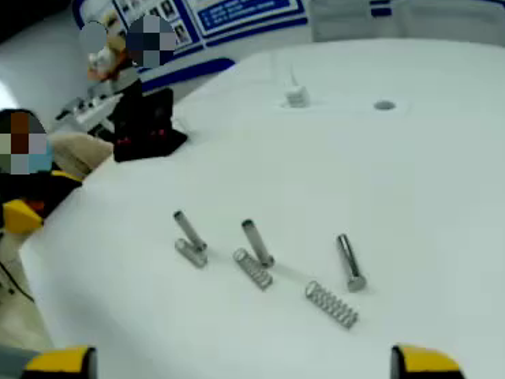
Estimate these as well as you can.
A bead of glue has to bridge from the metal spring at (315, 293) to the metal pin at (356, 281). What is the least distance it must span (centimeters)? 1.1
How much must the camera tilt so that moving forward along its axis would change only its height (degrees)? 55
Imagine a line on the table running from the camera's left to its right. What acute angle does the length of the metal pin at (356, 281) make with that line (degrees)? 90
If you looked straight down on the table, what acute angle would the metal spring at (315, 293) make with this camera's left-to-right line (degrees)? 51
